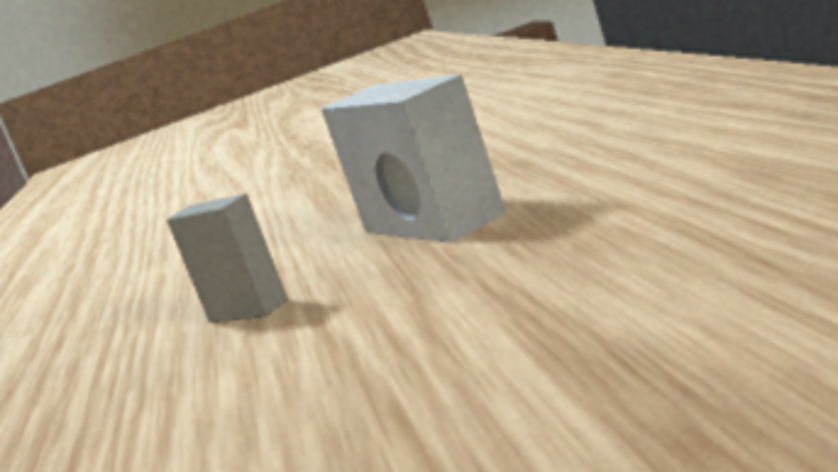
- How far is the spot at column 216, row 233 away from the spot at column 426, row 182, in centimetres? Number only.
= 10.2
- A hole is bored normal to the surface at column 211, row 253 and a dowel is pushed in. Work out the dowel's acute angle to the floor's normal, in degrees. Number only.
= 90
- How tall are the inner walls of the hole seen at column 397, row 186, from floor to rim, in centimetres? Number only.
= 0.5
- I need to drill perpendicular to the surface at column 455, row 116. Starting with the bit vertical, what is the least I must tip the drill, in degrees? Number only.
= 90
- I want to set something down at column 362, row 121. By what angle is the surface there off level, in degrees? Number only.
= 90
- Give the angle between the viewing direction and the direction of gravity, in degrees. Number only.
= 74
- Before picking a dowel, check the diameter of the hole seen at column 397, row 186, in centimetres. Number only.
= 3.6
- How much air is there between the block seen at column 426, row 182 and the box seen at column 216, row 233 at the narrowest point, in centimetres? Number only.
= 7.2
